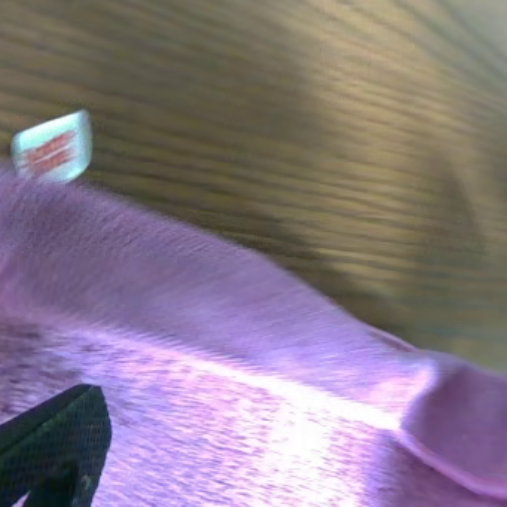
sideways + vertical offset from gripper axis to the white tag seen at [49, 144]
A rough figure will do.
It needs 3 inches to the left and 1 inch up.
In this picture, how far from the camera is the white tag seen at [49, 144]? A rough figure will do.
Roughly 5 inches from the viewpoint.
